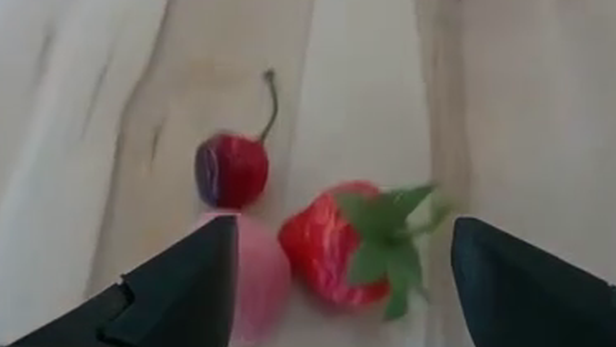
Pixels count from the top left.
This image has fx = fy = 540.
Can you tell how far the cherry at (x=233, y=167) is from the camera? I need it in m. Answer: 0.150 m
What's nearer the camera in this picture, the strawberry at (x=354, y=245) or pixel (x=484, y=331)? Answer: pixel (x=484, y=331)
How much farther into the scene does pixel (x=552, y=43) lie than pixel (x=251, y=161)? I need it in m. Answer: 0.037 m
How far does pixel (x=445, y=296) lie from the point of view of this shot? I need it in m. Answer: 0.153 m
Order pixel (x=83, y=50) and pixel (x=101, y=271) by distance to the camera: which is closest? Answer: pixel (x=101, y=271)
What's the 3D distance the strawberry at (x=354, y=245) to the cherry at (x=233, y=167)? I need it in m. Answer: 0.041 m
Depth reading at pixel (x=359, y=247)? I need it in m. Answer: 0.132 m
